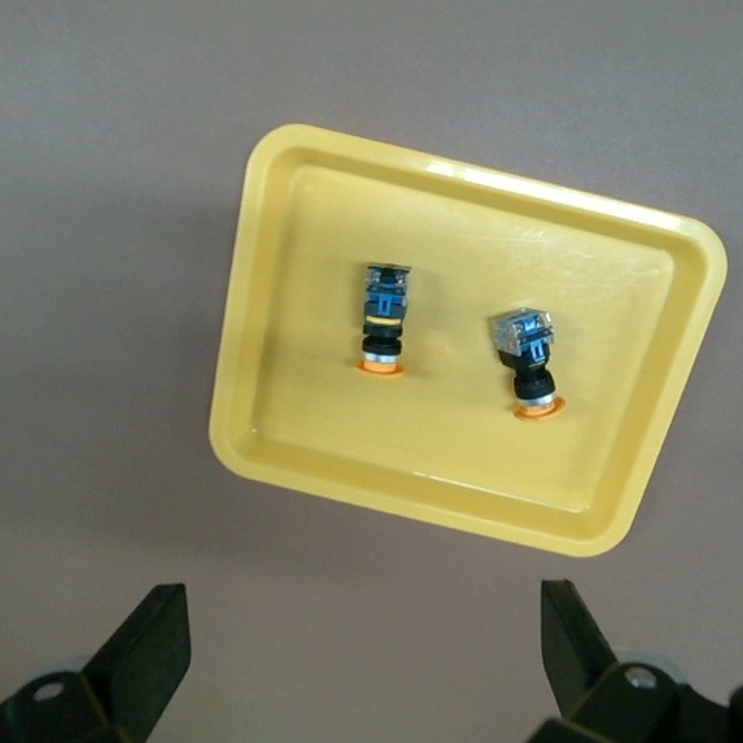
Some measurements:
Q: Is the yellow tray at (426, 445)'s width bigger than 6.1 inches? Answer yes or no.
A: yes
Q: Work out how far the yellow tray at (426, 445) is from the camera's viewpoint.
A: 18.8 inches
